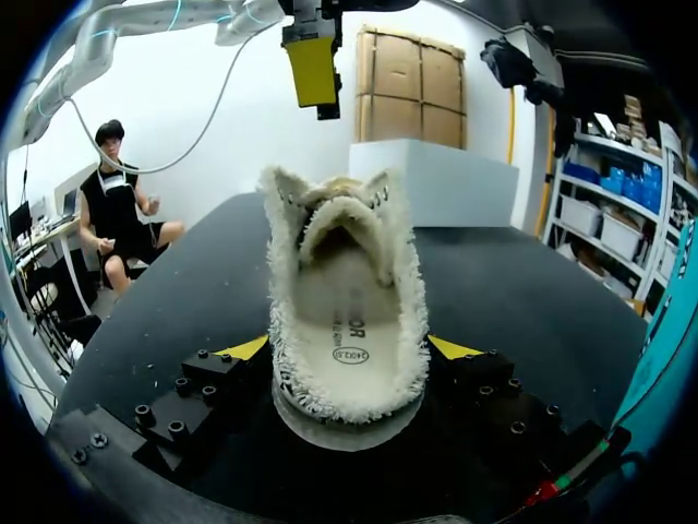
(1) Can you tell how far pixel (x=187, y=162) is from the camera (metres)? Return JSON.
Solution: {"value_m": 1.208}
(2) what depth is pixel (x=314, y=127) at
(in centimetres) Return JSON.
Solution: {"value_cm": 129.1}
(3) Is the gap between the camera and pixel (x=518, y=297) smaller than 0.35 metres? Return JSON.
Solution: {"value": true}
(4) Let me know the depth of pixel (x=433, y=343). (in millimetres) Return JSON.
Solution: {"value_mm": 97}
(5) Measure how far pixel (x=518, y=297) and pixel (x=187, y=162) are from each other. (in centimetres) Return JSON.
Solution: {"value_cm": 180.8}
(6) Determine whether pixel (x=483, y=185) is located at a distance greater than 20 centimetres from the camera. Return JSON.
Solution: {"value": true}
